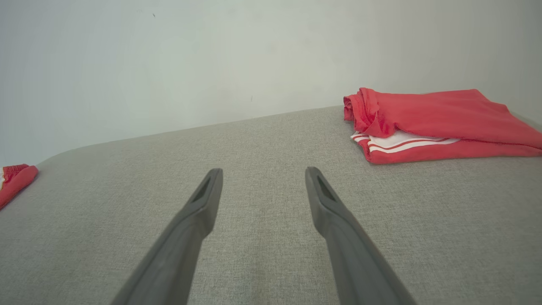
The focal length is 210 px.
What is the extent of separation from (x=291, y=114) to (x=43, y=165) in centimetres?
51.5

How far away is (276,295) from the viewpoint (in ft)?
0.494

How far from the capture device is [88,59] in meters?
0.561

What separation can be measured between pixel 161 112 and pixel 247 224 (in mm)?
569

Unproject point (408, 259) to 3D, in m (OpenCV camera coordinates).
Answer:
(0.102, 0.069, 0.154)

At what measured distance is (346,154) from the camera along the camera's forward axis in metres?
0.261

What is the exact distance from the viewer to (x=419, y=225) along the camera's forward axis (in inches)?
6.80

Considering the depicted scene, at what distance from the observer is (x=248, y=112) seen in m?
0.607

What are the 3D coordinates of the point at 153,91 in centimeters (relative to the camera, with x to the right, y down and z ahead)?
(-34.0, -21.8, 59.4)

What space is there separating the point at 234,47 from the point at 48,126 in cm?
70.3

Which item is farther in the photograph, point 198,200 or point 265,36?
point 265,36

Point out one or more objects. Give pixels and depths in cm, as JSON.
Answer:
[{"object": "folded garment", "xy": [427, 125], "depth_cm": 24.4}]

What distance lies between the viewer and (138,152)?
0.367 metres

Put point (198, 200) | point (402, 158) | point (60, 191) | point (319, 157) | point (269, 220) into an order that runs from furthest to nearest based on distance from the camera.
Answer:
1. point (60, 191)
2. point (319, 157)
3. point (402, 158)
4. point (269, 220)
5. point (198, 200)

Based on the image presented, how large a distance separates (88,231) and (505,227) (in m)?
0.399

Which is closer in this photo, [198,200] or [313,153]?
[198,200]

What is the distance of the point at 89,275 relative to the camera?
18.6cm

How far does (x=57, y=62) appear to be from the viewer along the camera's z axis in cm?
56.9
